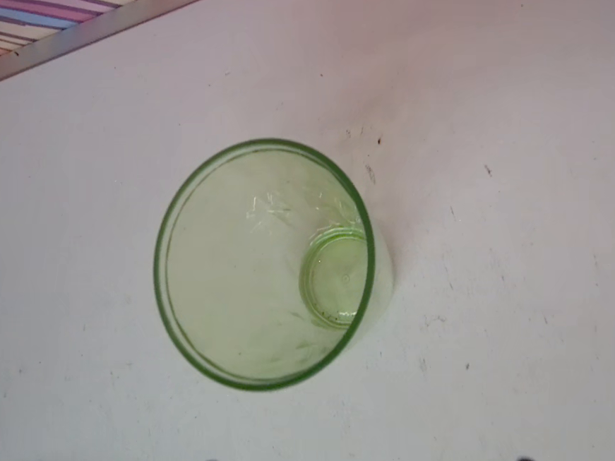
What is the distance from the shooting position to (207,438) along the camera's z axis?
317 millimetres

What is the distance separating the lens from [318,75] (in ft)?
1.07

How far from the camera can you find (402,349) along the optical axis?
0.935 ft

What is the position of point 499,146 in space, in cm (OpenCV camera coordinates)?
(11.9, -4.9, 28.1)

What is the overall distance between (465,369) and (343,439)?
8.4 cm

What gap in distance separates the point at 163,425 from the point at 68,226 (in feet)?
0.51

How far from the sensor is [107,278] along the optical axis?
358 millimetres

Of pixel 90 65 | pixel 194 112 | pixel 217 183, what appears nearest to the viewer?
pixel 217 183

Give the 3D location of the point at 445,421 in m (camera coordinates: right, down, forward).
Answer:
(0.081, 0.104, 0.272)

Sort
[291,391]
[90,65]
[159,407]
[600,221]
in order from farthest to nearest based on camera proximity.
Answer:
[90,65], [159,407], [291,391], [600,221]

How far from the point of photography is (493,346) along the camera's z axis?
0.880ft

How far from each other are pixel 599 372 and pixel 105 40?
40.8 cm

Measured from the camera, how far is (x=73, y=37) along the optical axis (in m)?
0.42

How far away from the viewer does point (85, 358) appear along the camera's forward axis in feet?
1.16

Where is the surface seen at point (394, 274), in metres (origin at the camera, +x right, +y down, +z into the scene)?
(0.055, 0.026, 0.292)

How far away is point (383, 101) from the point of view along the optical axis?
0.31 meters

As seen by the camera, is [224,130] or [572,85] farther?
[224,130]

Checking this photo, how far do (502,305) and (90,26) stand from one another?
384 millimetres

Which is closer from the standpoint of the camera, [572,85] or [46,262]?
[572,85]

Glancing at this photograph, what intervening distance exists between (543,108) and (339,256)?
0.15 m

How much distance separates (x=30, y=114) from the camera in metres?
0.40

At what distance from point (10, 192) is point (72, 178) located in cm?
5.6

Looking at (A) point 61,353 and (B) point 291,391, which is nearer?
(B) point 291,391
